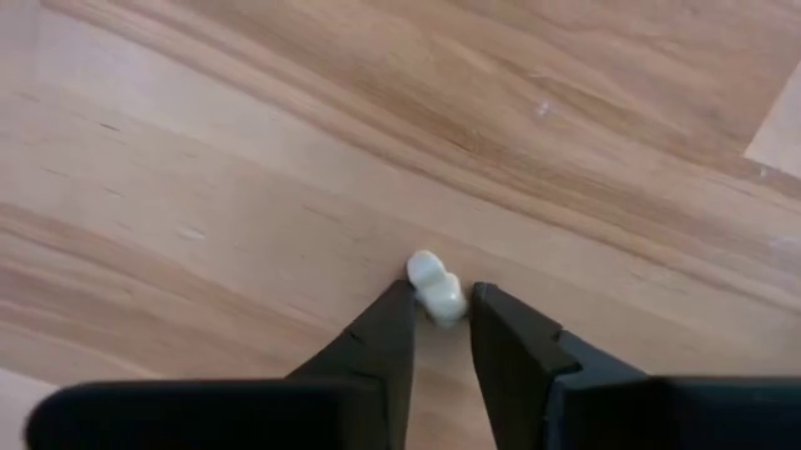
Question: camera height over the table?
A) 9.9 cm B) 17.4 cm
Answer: A

